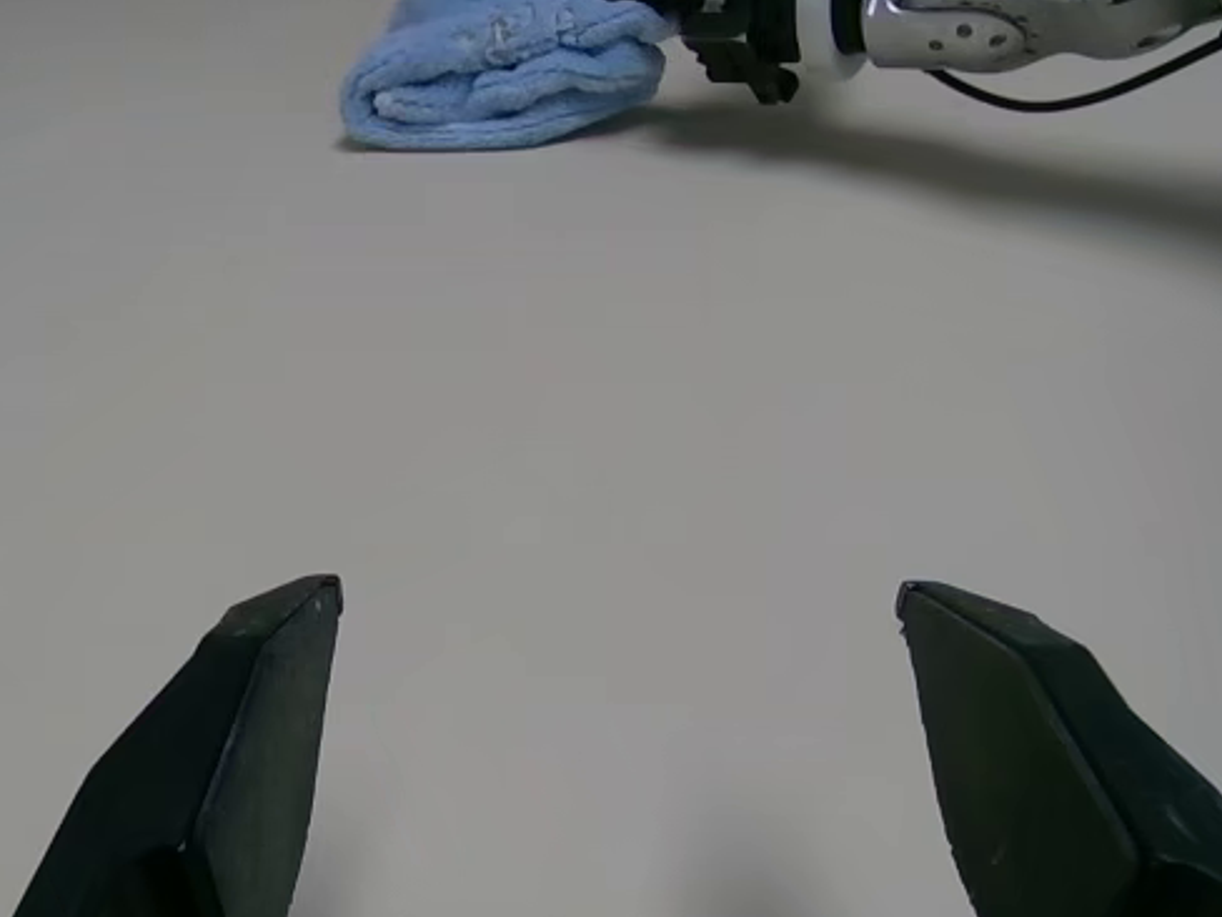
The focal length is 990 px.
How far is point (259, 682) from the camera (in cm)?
9.3
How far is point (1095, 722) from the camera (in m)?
0.086
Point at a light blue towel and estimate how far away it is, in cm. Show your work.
Position in the image: (502, 53)
Edge pixels: (341, 98), (612, 0)
Apparent size = √((612 - 341)² + (98 - 0)²) = 288 px
Actual size ≈ 12.7 cm
Depth = focal length × actual size / apparent size = 990 × 12.7 / 288 = 43.7 cm
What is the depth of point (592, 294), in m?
0.333
